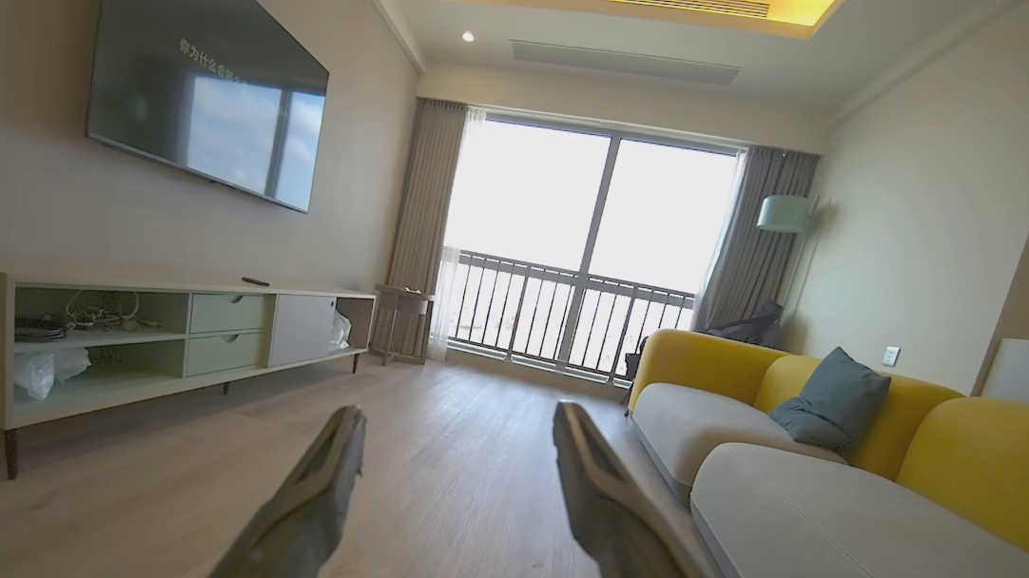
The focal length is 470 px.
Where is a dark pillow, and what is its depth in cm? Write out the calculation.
Location: (825, 416)
Opposite edges: (805, 387), (870, 426)
Size in pixels = sqrt((870 - 805)^2 + (426 - 387)^2) = 76 px
Physical size: about 26.1 cm
Distance = focal length * physical size / size in pixels = 470 * 26.1 / 76 = 161.4 cm
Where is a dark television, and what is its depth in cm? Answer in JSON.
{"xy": [208, 82], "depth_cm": 161.3}
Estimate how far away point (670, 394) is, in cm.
215.4
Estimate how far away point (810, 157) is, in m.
2.919
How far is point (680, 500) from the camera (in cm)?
164.8
